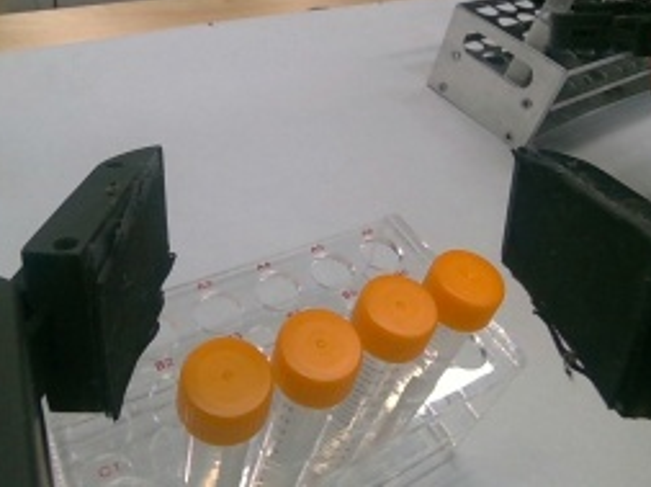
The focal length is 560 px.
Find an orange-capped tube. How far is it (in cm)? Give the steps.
Pixel: (225, 377)
Opposite edges: (178, 412), (266, 412)
Apparent size = 266 − 178 = 88 px
Physical size ≈ 1.9 cm
Distance from the camera = focal length × physical size / apparent size = 560 × 1.9 / 88 = 12.1 cm
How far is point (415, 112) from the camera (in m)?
0.44
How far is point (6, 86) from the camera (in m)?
0.39
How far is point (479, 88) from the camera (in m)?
0.43
